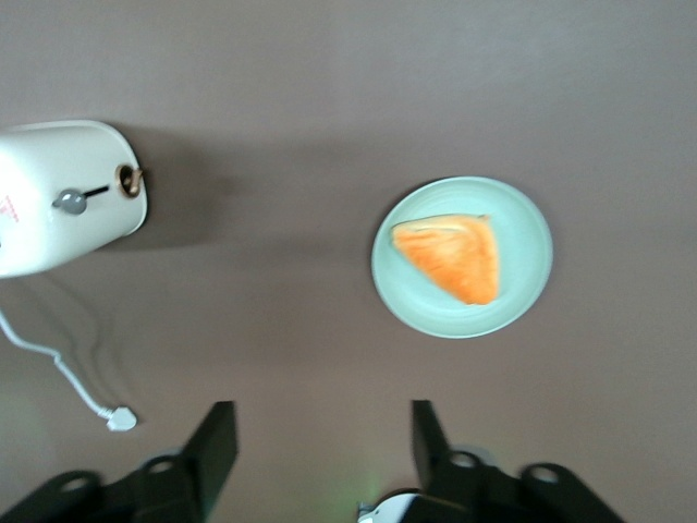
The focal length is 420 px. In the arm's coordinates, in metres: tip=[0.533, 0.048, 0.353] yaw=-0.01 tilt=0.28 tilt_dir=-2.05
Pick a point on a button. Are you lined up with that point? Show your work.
Button: at (71, 202)
Going straight down, the gripper lands at: (385, 193)
Error right in the image ≈ -0.268 m
Error up in the image ≈ 0.025 m, ignoring height (the point only appears below the landing spot because of the viewpoint)
Image right, in the arm's axes = (cos(yaw), sin(yaw)) = (cos(-0.01), sin(-0.01)) = (1.000, -0.010)
Image up, in the arm's axes = (-sin(yaw), cos(yaw)) = (0.010, 1.000)
Move = error right × image right + error up × image up = -0.268 × (1.000, -0.010) + 0.025 × (0.010, 1.000) = (-0.268, 0.028) m
New position = tip + move = (0.533, 0.048) + (-0.268, 0.028) = (0.265, 0.076) m
Distance to move = √((-0.268)² + 0.028²) = 0.269 m
Lined up (within 0.02 m)? 0.269 ≥ 0.02, so no
